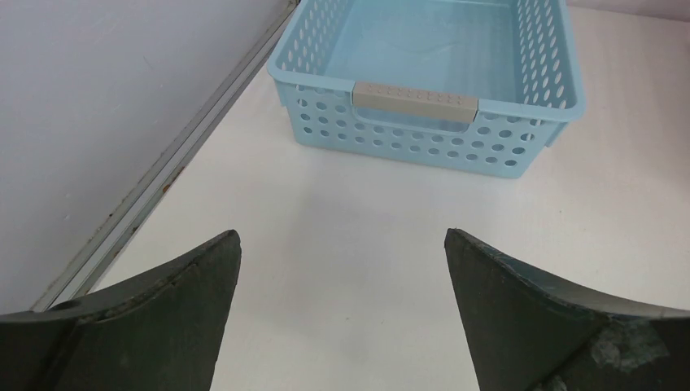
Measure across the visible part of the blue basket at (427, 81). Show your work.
Physical span ~ 20.2 cm
Edge pixels: (277, 88), (582, 88)
Span in the image = 582 - 277 = 305 px
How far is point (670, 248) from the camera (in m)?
0.25
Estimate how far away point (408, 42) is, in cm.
39.4
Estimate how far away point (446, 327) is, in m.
0.22
